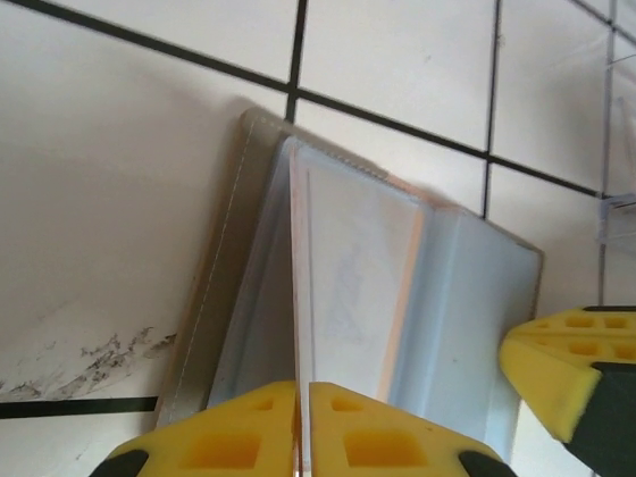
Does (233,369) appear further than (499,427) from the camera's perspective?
No

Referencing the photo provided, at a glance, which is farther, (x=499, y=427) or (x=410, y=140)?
(x=499, y=427)

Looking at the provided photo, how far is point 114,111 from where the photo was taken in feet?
0.386

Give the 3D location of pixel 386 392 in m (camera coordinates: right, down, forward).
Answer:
(0.025, 0.056, 0.164)

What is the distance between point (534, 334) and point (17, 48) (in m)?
0.199

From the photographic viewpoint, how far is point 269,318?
0.458 feet

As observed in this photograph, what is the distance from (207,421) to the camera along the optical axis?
0.072m

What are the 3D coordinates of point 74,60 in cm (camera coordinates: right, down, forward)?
(-6.3, -4.6, 11.3)

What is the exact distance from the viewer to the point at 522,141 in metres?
0.215

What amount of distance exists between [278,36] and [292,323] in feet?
0.305

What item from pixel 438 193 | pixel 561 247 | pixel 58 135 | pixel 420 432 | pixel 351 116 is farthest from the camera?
pixel 561 247

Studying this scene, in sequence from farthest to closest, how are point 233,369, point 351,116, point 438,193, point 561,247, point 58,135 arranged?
point 561,247
point 438,193
point 351,116
point 233,369
point 58,135

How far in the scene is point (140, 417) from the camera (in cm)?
11.9

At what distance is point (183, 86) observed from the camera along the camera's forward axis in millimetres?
128

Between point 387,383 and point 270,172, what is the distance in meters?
0.087

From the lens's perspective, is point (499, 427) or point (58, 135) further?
point (499, 427)

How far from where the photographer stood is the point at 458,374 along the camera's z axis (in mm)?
181

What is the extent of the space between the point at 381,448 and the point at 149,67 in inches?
4.40

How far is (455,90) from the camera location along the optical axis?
19.0 cm

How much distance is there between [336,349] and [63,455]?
0.275ft

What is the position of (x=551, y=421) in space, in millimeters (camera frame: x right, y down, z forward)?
(85, 67, 167)

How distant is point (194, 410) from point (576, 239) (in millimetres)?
207

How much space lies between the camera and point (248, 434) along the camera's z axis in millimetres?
70
